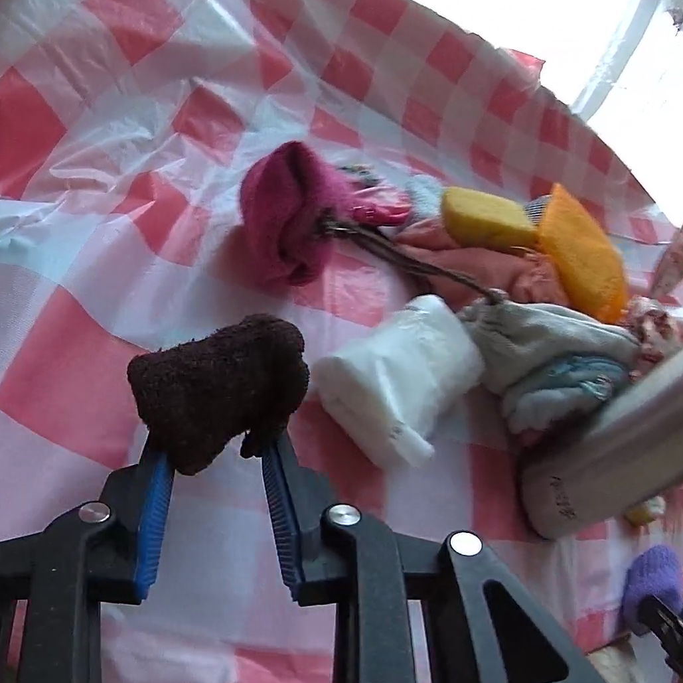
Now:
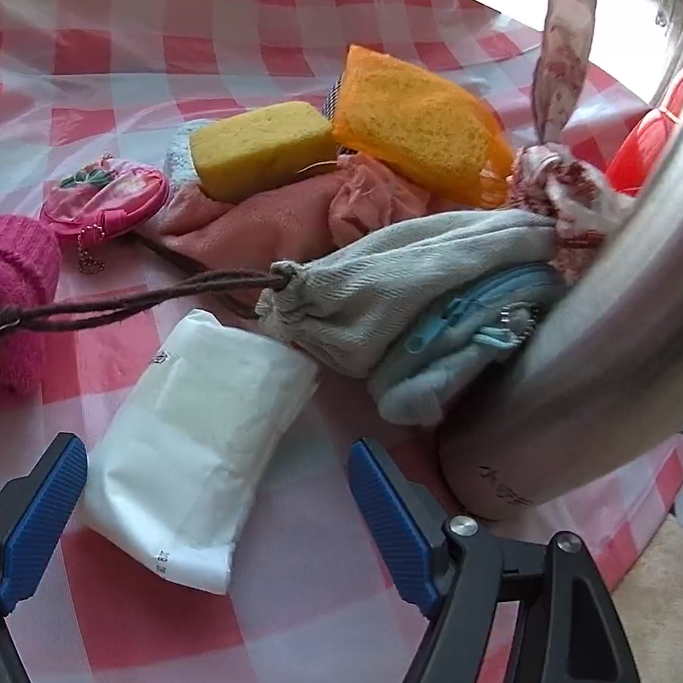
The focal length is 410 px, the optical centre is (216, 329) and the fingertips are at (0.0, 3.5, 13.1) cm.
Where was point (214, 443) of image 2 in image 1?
[435, 375]
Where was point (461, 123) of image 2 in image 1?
[605, 268]
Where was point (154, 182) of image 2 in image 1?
[405, 204]
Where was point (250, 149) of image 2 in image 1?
[488, 217]
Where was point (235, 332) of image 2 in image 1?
[456, 319]
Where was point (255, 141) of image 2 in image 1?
[491, 214]
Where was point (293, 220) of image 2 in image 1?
[497, 274]
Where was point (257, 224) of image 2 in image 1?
[474, 264]
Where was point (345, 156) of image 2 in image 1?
[537, 253]
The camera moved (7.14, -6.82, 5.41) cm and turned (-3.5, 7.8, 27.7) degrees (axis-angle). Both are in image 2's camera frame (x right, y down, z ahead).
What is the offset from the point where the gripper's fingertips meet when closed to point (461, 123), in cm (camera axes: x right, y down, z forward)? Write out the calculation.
Match in image 1: (605, 268)
Lens distortion: too large to triangulate
Depth by eye ≈ 15.4 cm
Right of the camera ≈ 11.9 cm
Down from the camera ≈ -10.0 cm
From the fingertips = (right, down, depth) - fingertips = (11.9, -10.0, 15.4) - (0.0, 3.5, 13.1) = (11.9, -13.5, 2.3) cm
Between the fingers? no
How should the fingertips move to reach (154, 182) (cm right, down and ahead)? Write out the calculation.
Match in image 1: (405, 204)
Lens distortion: too large to triangulate
Depth by eye ≈ 20.7 cm
Right of the camera ≈ -3.3 cm
Down from the camera ≈ -7.9 cm
From the fingertips = (right, down, depth) - fingertips = (-3.3, -7.9, 20.7) - (0.0, 3.5, 13.1) = (-3.3, -11.4, 7.6) cm
Between the fingers? no
